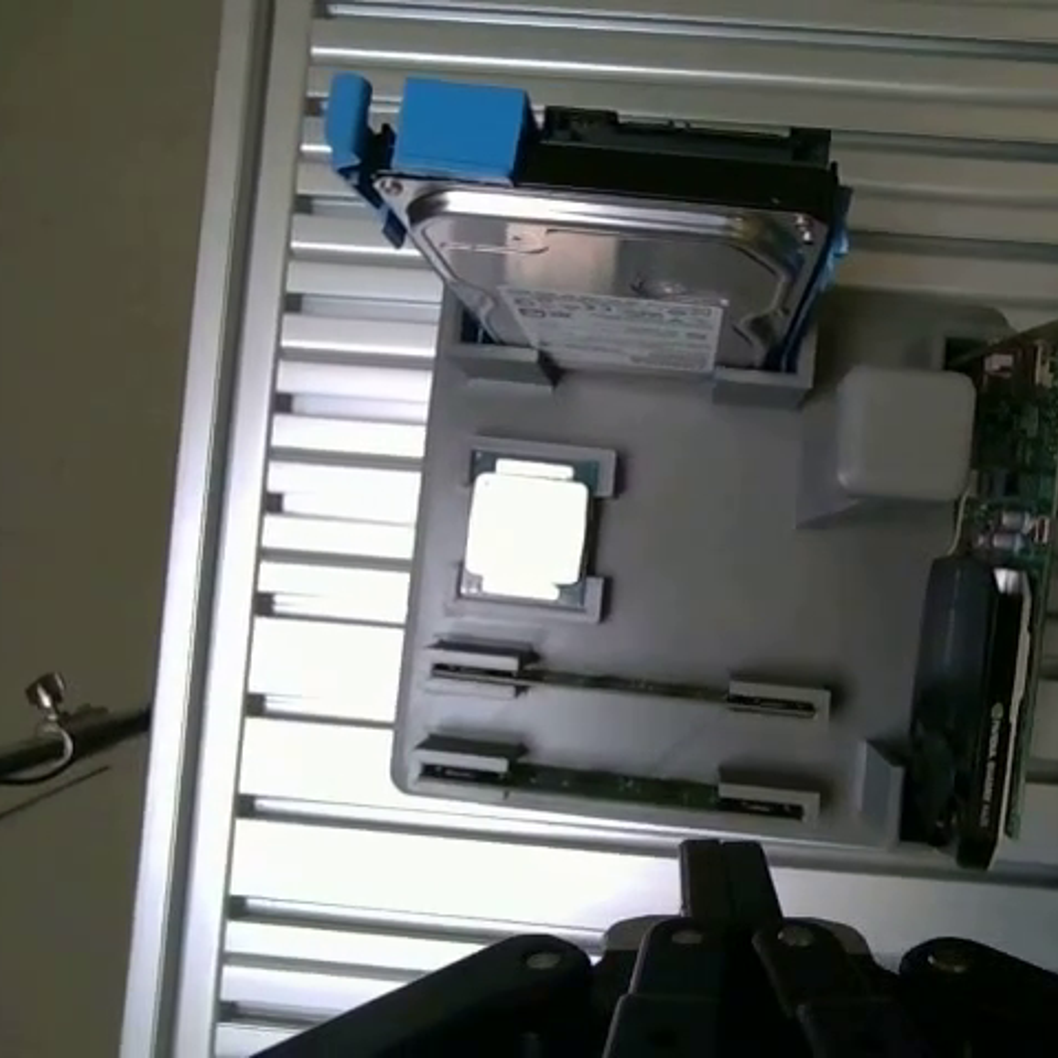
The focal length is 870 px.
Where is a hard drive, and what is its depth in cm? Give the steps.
Position in the image: (598, 241)
Endpoints: (371, 204), (832, 268)
Apparent span = sqrt((832 - 371)^2 + (268 - 204)^2) = 465 px
True span ≈ 11.1 cm
Distance from the camera = focal length * true span / apparent span = 870 * 11.1 / 465 = 20.8 cm
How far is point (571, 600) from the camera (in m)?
0.321
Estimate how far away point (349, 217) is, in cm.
34.9
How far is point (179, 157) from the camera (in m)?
1.277
